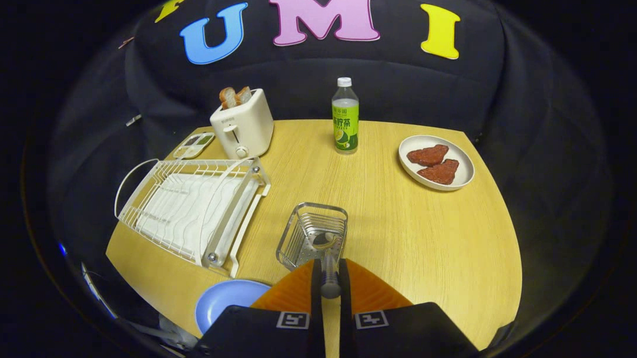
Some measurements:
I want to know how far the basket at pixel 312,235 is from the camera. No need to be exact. 11 inches.
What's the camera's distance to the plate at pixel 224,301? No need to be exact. 8 inches.
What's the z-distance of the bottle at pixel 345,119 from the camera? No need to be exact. 16 inches.
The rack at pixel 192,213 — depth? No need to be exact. 14 inches.
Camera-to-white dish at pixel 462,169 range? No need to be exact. 15 inches.
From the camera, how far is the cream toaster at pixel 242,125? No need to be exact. 16 inches.
